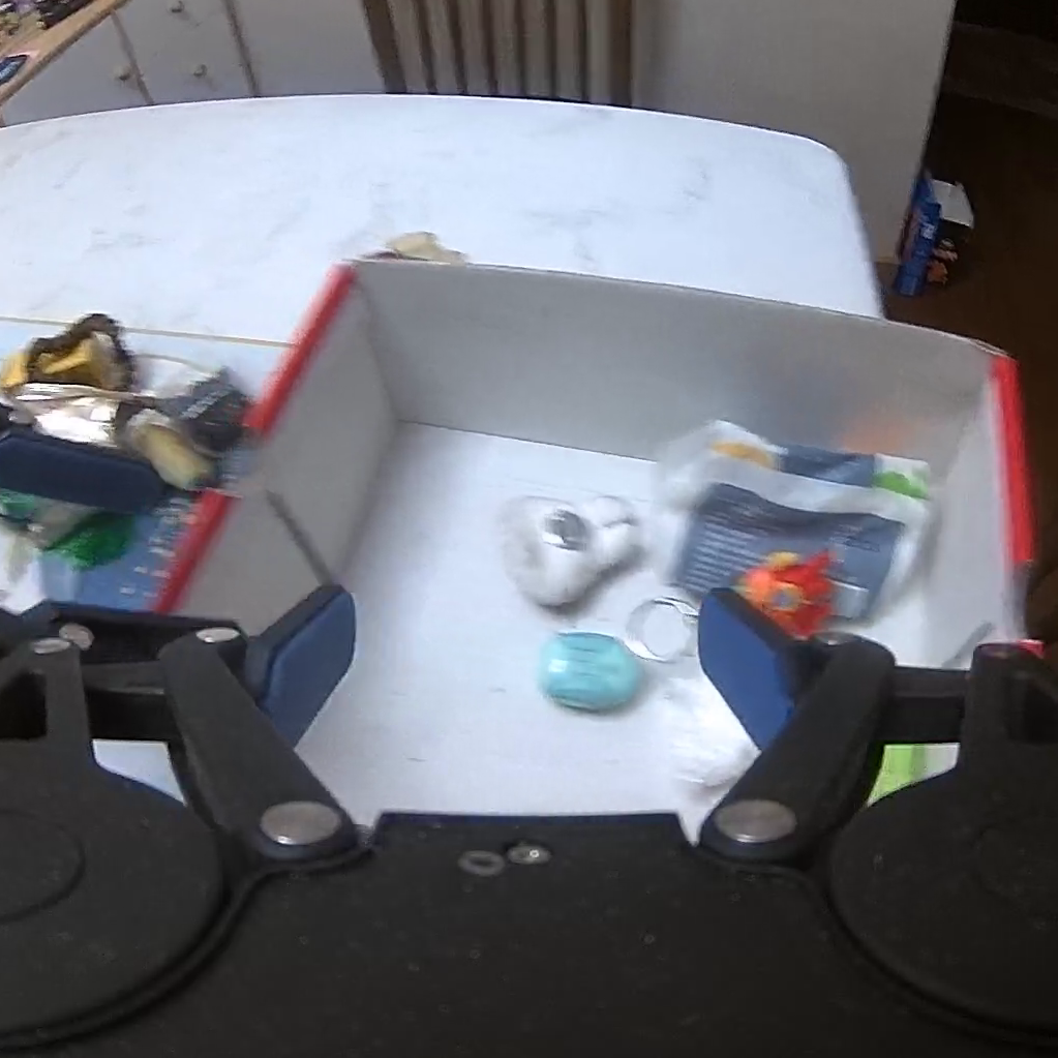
> Which way could the teal keychain @ column 585, row 673 slide in the image and risk hitting the orange toy @ column 791, row 590, right or left?
right
> If the arm must grab whichever item is horizontally nearer the right edge of the image, which does it take, the teal keychain @ column 585, row 673 or the orange toy @ column 791, row 590?
the orange toy
